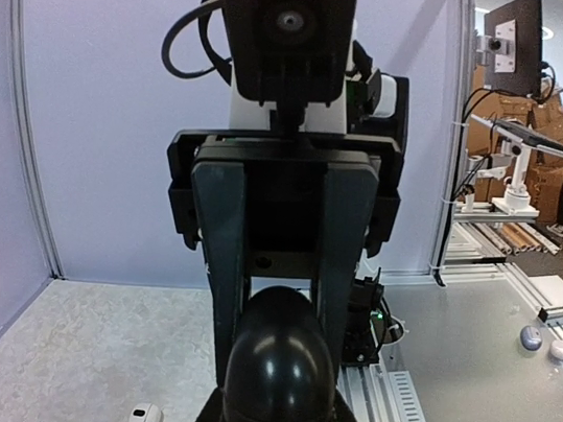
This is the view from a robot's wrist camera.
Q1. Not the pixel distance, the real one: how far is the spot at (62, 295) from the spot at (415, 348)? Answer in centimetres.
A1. 81 cm

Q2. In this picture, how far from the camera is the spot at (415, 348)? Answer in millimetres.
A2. 605 mm

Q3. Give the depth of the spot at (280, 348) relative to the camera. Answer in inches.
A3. 3 in

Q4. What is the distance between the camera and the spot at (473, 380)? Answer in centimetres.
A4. 51 cm

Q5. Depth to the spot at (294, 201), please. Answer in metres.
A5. 0.14 m

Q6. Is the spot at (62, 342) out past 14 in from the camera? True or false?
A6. true

